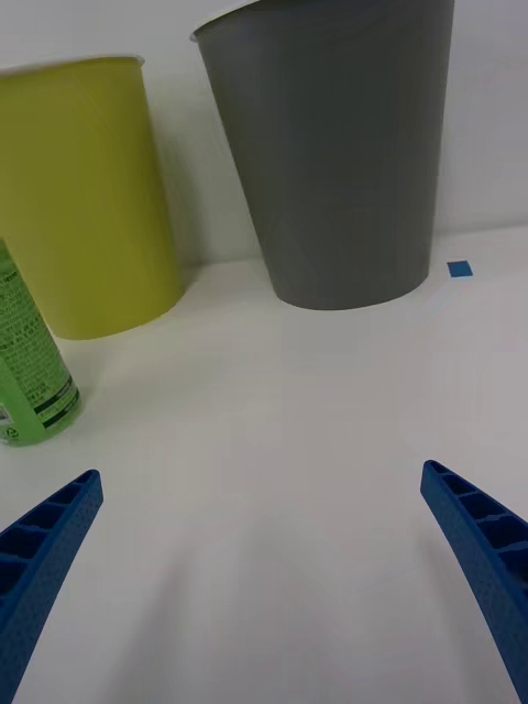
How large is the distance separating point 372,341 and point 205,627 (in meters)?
0.23

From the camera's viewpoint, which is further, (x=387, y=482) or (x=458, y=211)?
(x=458, y=211)

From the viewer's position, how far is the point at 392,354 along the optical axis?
31.3cm

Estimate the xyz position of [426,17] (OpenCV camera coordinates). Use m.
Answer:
(0.106, -0.217, 0.276)

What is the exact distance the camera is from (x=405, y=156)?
321mm

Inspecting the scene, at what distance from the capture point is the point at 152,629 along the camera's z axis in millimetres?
176

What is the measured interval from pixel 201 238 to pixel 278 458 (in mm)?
388

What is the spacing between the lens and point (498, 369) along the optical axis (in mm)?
276

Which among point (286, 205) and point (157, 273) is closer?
point (286, 205)

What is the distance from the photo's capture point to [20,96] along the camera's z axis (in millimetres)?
322

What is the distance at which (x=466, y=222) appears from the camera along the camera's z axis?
49.0 centimetres

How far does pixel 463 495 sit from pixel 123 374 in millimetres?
301

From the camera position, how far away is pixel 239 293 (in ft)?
1.54

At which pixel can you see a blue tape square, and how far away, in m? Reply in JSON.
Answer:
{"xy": [459, 270], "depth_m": 0.412}

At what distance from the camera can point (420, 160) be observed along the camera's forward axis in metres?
0.33

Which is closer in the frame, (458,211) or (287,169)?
(287,169)

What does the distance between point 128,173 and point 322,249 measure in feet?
0.62

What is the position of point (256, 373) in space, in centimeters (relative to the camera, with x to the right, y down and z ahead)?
(-0.4, 1.5, 32.6)
